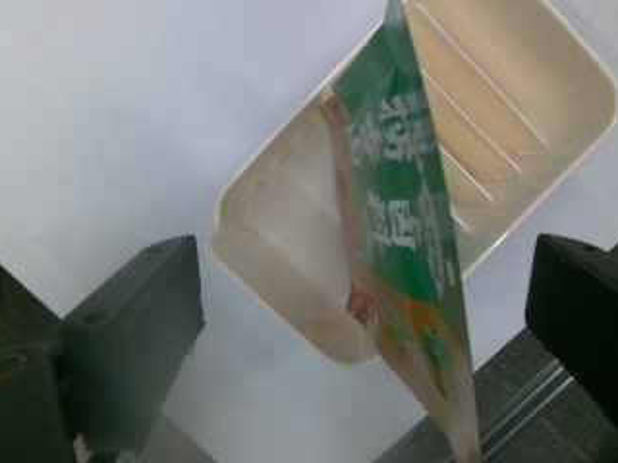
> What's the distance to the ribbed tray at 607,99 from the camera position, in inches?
The depth is 9in.
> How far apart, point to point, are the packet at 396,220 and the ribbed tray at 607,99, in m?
Looks like 0.18m.
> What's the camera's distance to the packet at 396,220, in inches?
The camera is 6in from the packet at 396,220.
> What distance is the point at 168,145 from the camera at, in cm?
That's 33cm.
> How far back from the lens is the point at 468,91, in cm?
The depth is 29cm.
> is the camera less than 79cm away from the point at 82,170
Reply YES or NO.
YES
